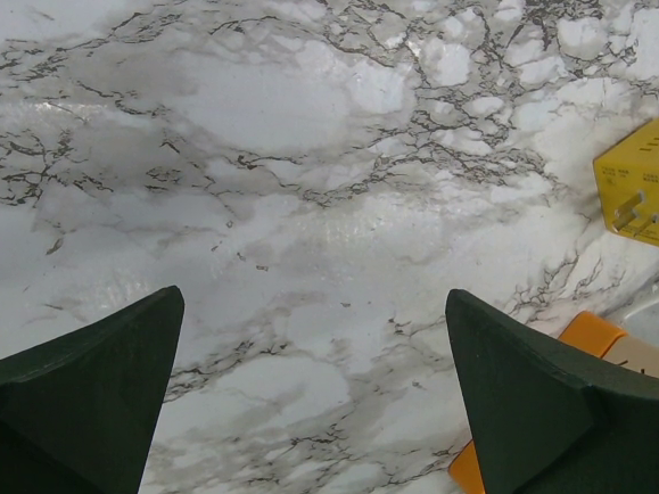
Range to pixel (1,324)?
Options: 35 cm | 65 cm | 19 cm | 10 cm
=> 19 cm
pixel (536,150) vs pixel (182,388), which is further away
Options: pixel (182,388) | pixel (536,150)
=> pixel (536,150)
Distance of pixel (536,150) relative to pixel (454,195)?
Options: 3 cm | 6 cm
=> 6 cm
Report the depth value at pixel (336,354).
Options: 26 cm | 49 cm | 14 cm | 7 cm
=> 26 cm
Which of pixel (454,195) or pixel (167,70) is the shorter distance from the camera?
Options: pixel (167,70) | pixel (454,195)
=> pixel (167,70)
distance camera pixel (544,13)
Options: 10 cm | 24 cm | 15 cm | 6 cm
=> 24 cm
